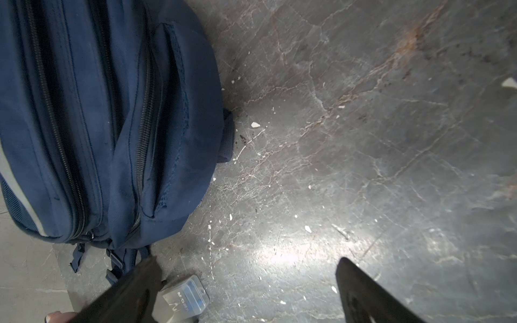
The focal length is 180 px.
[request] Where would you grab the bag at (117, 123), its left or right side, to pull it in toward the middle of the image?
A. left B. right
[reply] B
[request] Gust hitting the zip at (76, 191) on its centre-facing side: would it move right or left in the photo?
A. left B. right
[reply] A
